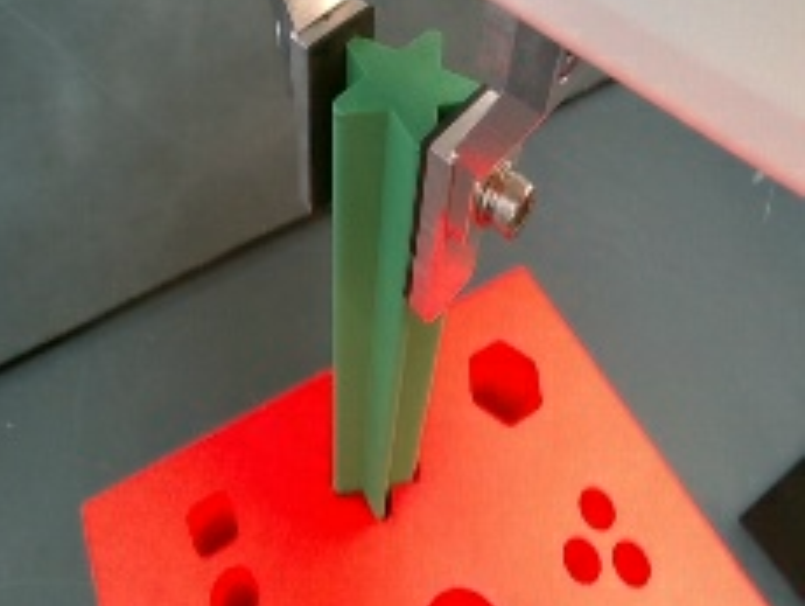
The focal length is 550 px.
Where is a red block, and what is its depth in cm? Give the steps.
Location: (232, 593)
Edges: (85, 528), (708, 528)
Span in pixels = 708 - 85 = 623 px
Real span ≈ 25.5 cm
Distance = focal length × real span / span in pixels = 550 × 25.5 / 623 = 22.5 cm
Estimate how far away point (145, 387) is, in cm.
31.0
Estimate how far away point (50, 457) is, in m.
0.29
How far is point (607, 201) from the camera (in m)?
0.39
